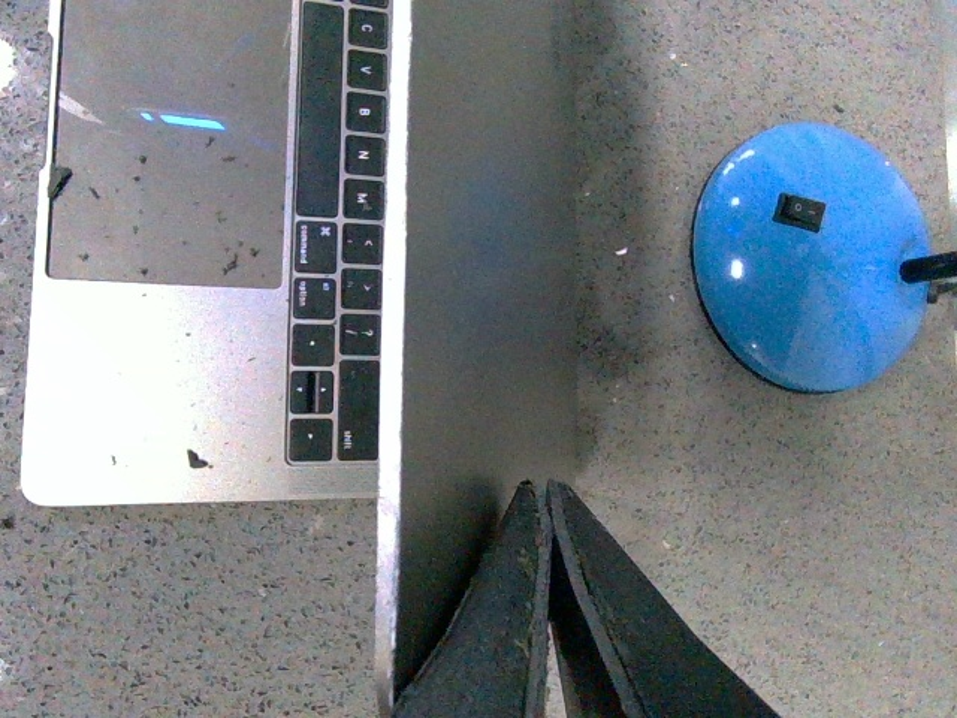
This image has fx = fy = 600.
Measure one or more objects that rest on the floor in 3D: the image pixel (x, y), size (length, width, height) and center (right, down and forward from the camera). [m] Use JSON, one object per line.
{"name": "blue round disc", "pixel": [803, 234], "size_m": [0.132, 0.123, 0.030], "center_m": [0.167, -0.052, 0.295]}

